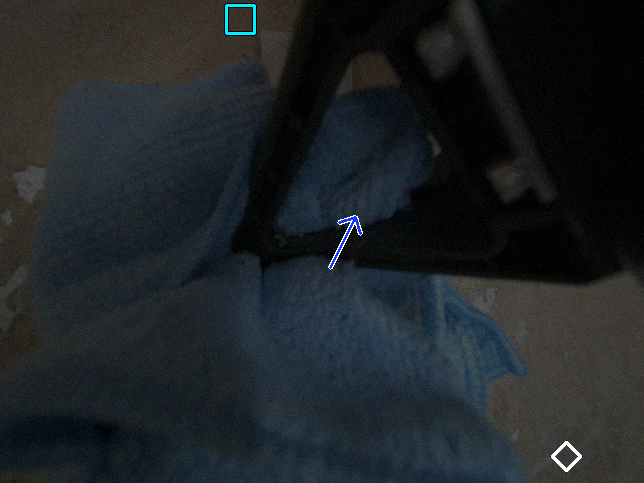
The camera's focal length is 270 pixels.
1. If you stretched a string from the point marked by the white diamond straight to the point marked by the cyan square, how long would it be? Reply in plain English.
Straight-line distance, the point marked by the white diamond to the point marked by the cyan square: 0.248 meters.
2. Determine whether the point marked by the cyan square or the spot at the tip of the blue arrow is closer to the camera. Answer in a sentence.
Measured from the camera, the closer of the point marked by the cyan square and the spot at the tip of the blue arrow is the spot at the tip of the blue arrow.
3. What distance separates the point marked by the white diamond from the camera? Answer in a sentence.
The picture puts the point marked by the white diamond at a depth of 0.117 meters.
